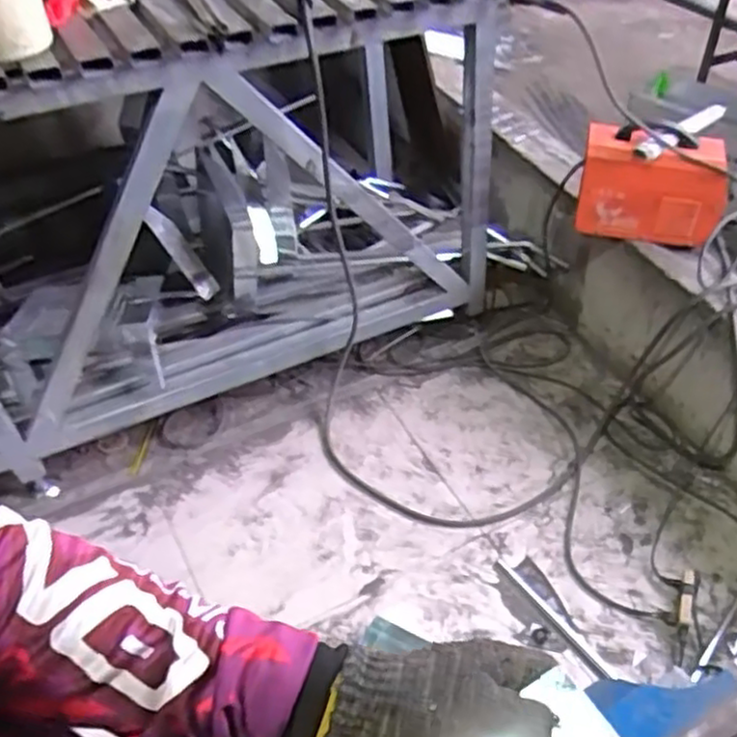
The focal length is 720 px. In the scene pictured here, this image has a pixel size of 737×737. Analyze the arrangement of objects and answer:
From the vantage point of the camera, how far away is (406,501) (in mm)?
1653

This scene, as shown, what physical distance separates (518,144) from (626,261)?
481 mm

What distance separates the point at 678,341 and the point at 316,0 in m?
0.969

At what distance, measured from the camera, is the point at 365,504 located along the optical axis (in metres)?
1.657

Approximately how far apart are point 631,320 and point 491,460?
55.6 centimetres

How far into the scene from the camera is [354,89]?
2282mm

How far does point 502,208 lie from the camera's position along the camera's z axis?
84.17 inches

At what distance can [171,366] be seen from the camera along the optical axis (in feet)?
5.987

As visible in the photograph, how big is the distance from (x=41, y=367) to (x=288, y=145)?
71.3cm

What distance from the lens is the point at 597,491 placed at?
1.604m

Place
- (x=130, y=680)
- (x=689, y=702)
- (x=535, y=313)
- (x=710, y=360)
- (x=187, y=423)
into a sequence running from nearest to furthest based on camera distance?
(x=130, y=680), (x=689, y=702), (x=710, y=360), (x=187, y=423), (x=535, y=313)

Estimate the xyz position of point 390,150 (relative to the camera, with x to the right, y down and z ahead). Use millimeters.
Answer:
(91, -623, 2334)

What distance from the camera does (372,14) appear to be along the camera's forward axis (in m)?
1.433

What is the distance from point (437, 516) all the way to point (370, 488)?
0.583 feet

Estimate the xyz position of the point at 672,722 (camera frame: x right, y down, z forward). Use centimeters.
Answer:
(24.6, 28.6, 51.1)

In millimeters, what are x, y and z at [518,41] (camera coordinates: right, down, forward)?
(530, -1059, 2611)

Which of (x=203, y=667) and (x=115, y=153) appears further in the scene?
(x=115, y=153)

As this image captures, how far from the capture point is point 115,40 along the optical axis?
1.361 metres

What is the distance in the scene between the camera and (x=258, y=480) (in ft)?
5.703

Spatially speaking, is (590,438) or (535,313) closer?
(590,438)

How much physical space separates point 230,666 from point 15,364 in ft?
4.874

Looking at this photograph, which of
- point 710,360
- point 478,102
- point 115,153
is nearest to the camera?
point 710,360

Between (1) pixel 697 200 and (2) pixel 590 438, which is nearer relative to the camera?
(1) pixel 697 200
